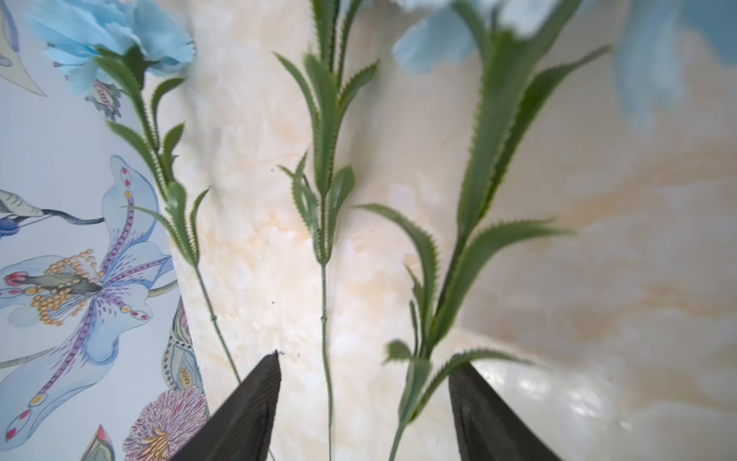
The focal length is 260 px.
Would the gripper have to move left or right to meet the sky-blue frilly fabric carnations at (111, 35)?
Left
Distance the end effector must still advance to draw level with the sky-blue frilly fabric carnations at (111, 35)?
9.3 centimetres
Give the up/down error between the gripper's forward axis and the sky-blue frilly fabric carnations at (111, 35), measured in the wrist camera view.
10.9 centimetres up
